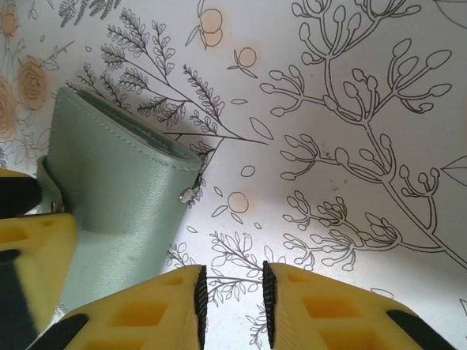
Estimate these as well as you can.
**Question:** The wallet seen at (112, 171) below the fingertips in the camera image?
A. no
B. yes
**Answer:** A. no

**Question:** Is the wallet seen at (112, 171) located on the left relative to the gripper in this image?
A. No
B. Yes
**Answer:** B. Yes

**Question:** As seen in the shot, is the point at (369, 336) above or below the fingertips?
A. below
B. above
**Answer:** A. below

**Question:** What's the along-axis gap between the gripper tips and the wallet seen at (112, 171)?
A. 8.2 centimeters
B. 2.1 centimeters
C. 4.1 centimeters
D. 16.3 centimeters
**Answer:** C. 4.1 centimeters

